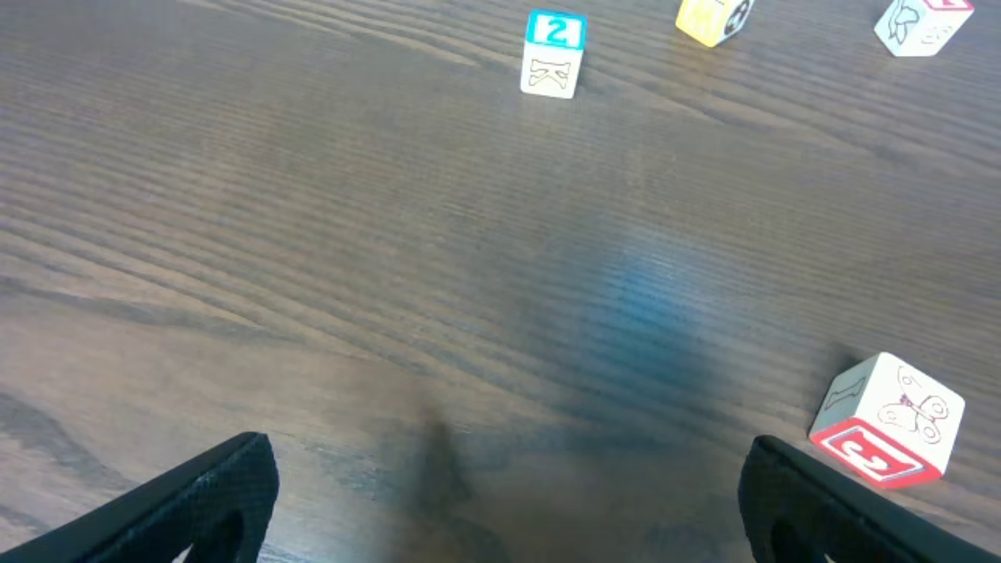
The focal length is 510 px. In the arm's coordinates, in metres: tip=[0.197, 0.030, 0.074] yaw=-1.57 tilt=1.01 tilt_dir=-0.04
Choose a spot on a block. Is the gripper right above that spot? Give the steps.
Block: at (884, 429)
Spot straight below the gripper: (483, 518)
Offset right in the picture ≈ 0.127 m
Offset up in the picture ≈ 0.025 m
Picture right, in the arm's axes = (cos(yaw), sin(yaw)) = (cos(-1.57), sin(-1.57)) = (0.001, -1.000)
Picture up, in the arm's axes = (-sin(yaw), cos(yaw)) = (1.000, 0.001)
Move = offset right × picture right + offset up × picture up = 0.127 × (0.001, -1.000) + 0.025 × (1.000, 0.001) = (0.025, -0.127) m
Goal = tip + move = (0.197, 0.030) + (0.025, -0.127) = (0.222, -0.097) m
Distance to move = √(0.025² + (-0.127)²) = 0.129 m
Lined up (within 0.02 m)? 0.129 ≥ 0.02, so no
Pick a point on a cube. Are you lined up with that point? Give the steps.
Cube: at (918, 24)
Spot straight below the gripper: (483, 518)
Offset right in the picture ≈ 0.250 m
Offset up in the picture ≈ 0.270 m
Picture right, in the arm's axes = (cos(yaw), sin(yaw)) = (cos(-1.57), sin(-1.57)) = (0.001, -1.000)
Picture up, in the arm's axes = (-sin(yaw), cos(yaw)) = (1.000, 0.001)
Move = offset right × picture right + offset up × picture up = 0.250 × (0.001, -1.000) + 0.270 × (1.000, 0.001) = (0.270, -0.250) m
Goal = tip + move = (0.197, 0.030) + (0.270, -0.250) = (0.467, -0.220) m
Distance to move = √(0.270² + (-0.250)²) = 0.368 m
Lined up (within 0.02 m)? 0.368 ≥ 0.02, so no
